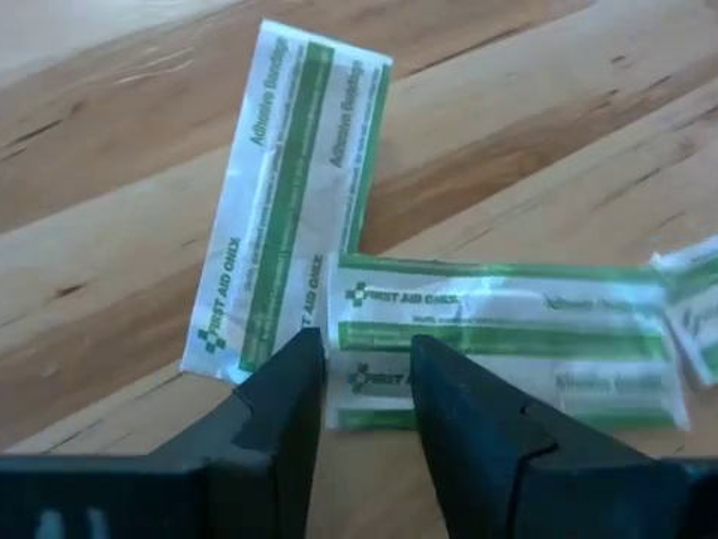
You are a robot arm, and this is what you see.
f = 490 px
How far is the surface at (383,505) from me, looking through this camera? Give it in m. 0.090 metres
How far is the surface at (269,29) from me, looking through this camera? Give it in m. 0.116 metres
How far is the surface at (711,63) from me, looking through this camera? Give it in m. 0.148 metres
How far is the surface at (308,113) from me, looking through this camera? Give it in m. 0.109 metres
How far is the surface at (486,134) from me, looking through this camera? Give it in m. 0.125 metres
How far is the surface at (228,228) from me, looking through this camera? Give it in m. 0.100 metres
